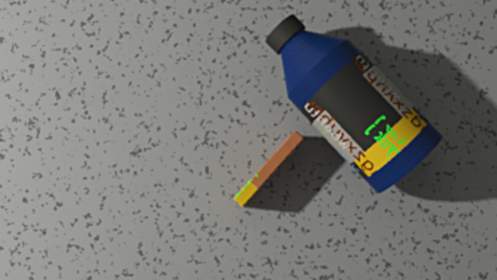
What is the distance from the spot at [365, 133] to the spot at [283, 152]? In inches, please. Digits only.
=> 2.6
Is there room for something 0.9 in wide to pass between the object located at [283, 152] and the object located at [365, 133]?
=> nope
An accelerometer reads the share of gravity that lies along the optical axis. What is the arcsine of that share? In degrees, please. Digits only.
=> 82
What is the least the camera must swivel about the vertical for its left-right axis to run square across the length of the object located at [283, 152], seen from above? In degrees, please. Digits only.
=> 46
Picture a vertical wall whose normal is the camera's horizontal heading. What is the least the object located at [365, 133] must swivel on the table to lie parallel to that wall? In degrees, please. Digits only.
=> 48
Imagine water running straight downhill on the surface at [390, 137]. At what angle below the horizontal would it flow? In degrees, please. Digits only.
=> 8
